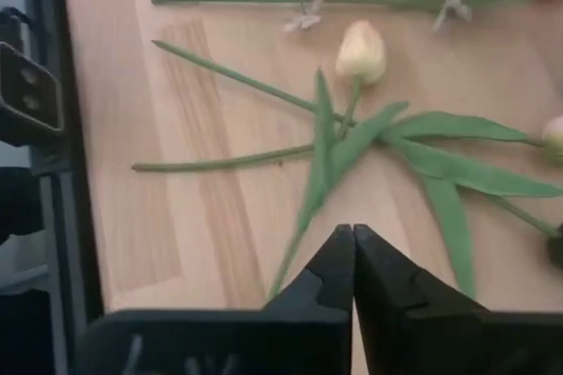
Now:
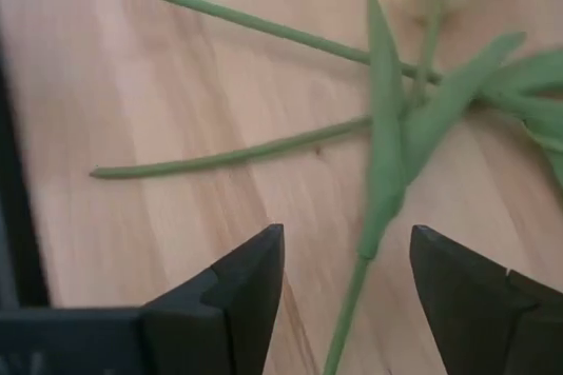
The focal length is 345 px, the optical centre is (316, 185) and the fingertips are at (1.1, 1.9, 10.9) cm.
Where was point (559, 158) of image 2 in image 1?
[426, 179]
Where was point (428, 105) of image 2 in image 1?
[345, 141]
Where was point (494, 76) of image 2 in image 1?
[389, 126]
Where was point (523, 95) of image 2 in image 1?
[405, 139]
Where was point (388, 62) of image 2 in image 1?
[325, 113]
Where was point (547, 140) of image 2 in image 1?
[419, 168]
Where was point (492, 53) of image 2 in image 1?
[386, 113]
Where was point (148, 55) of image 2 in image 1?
[176, 93]
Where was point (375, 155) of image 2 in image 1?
[313, 168]
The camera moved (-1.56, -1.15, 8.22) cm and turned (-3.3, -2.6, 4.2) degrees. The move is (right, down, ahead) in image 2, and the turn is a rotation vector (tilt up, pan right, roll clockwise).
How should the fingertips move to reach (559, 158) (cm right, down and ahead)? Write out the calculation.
In image 1: (426, 179)
Lens distortion: small
Corrected for the turn = (426, 179) rotated by (3.3, 2.6, -4.2) degrees = (442, 150)
Parallax in x = 442 - 559 = -117 px
Pixels from centre = 442 - 316 = 126 px
Depth = (focal length * move right - pixels from centre * move ahead) / parallax = (345 * (-1.56) - 126 * 8.22) / (-117) = (-538.2 - 1035.72) / (-117) = -1573.92 / (-117) = 13.5 cm
Right of the camera = (x - centre x) * depth / focal length = (559 - 316) * 13.5 / 345 = 9.5 cm
Down from the camera = (y - centre y) * depth / focal length = (158 - 185) * 13.5 / 345 = -1.1 cm
Offset = (right, down, depth) - fingertips = (9.5, -1.1, 13.5) - (1.1, 1.9, 10.9) = (8.4, -3.0, 2.6) cm
Between the fingers? no
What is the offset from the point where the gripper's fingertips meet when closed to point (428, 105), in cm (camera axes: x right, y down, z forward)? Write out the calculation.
In image 1: (345, 141)
Lens distortion: small
Corrected for the turn = (345, 141) rotated by (3.3, 2.6, -4.2) degrees = (357, 118)
Parallax in x = 357 - 428 = -71 px
Pixels from centre = 357 - 316 = 41 px
Depth = (focal length * move right - pixels from centre * move ahead) / parallax = (345 * (-1.56) - 41 * 8.22) / (-71) = (-538.2 - 337.02) / (-71) = -875.22 / (-71) = 12.3 cm
Right of the camera = (x - centre x) * depth / focal length = (428 - 316) * 12.3 / 345 = 4.0 cm
Down from the camera = (y - centre y) * depth / focal length = (105 - 185) * 12.3 / 345 = -2.9 cm
Offset = (right, down, depth) - fingertips = (4.0, -2.9, 12.3) - (1.1, 1.9, 10.9) = (2.9, -4.8, 1.4) cm
Between the fingers? no
